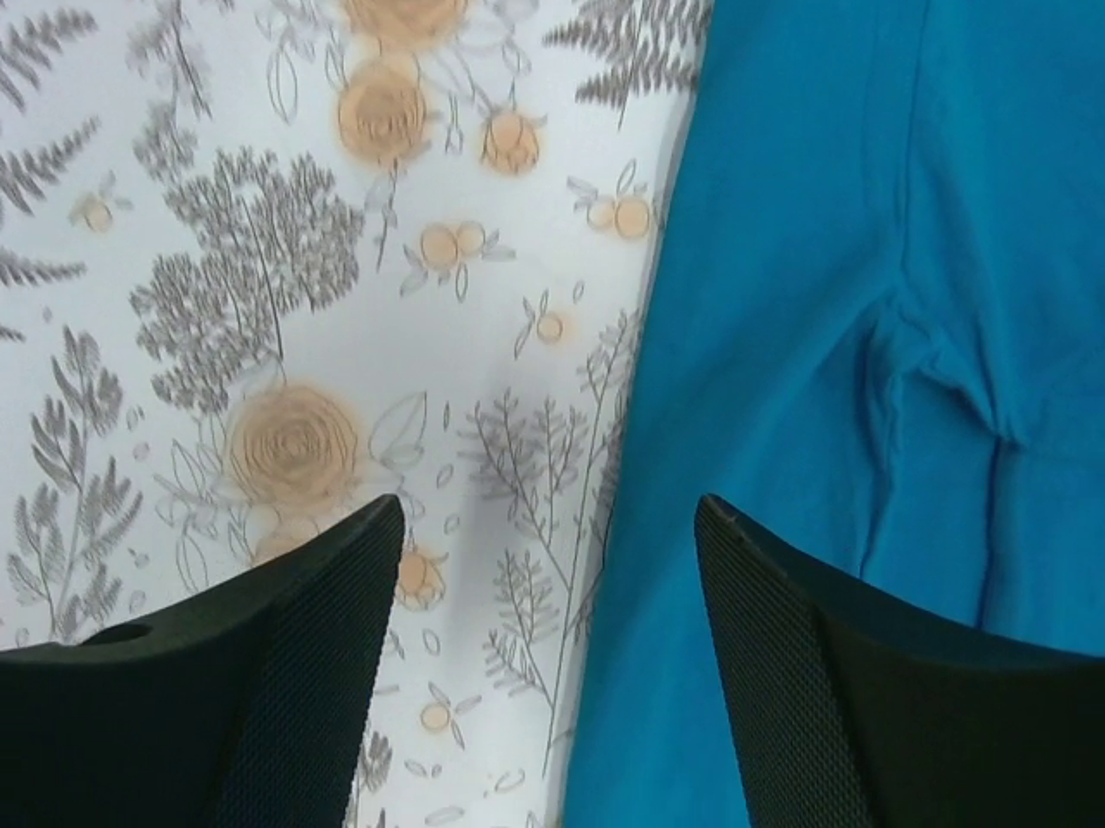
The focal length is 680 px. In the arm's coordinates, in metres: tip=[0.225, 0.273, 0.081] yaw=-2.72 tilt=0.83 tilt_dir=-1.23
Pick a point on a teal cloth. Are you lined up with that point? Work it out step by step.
Teal cloth: pixel (829, 294)
Going straight down, the gripper lands at: (530, 471)
Gap right in the picture ~ 0.094 m
Gap up in the picture ~ 0.056 m
Picture right, in the arm's axes = (cos(yaw), sin(yaw)) = (cos(-2.72), sin(-2.72)) = (-0.912, -0.409)
Picture up, in the arm's axes = (-sin(yaw), cos(yaw)) = (0.409, -0.912)
Move = gap right * picture right + gap up * picture up = 0.094 * (-0.912, -0.409) + 0.056 * (0.409, -0.912) = (-0.063, -0.090) m
Goal = tip + move = (0.225, 0.273) + (-0.063, -0.090) = (0.162, 0.183) m
Length of the move = sqrt((-0.063)**2 + (-0.090)**2) = 0.110 m
Lined up (within 0.02 m)? 0.110 >= 0.02, so no
